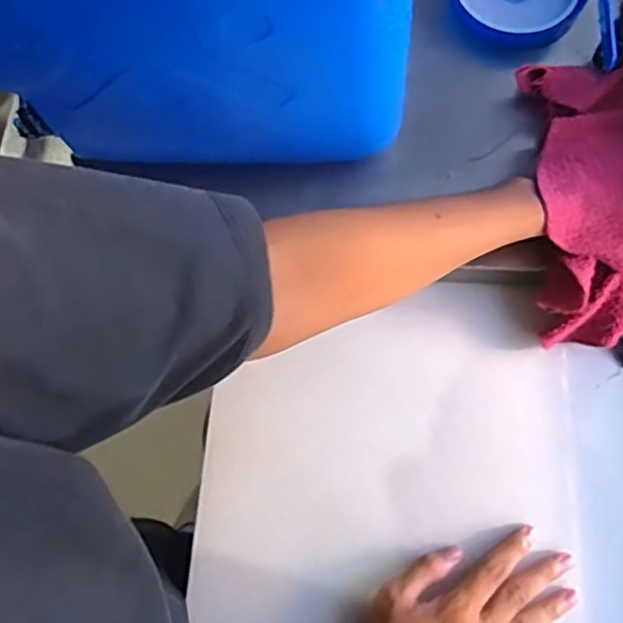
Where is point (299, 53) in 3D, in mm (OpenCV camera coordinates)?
(-7, -158, 382)

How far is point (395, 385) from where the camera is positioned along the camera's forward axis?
0.54 m

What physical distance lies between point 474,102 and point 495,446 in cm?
30.0

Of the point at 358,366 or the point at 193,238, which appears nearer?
the point at 193,238

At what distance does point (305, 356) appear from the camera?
54.3 centimetres

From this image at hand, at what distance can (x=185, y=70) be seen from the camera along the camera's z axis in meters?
0.40

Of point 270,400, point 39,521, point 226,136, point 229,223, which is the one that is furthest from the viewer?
point 270,400

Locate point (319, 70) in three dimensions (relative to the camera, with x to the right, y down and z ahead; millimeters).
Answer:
(6, -155, 402)

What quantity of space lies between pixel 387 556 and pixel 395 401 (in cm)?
11.5

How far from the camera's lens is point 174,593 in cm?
51.3

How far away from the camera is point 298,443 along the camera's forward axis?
54.4 cm

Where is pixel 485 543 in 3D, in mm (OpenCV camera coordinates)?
(132, 172, 510)

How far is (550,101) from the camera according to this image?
0.52 meters

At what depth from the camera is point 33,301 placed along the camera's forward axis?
0.760 feet

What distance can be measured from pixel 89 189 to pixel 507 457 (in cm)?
39.5

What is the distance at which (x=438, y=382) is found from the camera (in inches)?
21.35

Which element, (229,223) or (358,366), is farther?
(358,366)

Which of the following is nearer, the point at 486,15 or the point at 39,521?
the point at 39,521

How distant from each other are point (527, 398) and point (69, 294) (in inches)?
15.77

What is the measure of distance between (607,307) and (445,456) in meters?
0.17

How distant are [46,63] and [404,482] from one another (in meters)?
0.40

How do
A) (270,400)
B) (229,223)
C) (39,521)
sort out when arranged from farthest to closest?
1. (270,400)
2. (229,223)
3. (39,521)

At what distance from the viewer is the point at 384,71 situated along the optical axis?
41.3 cm
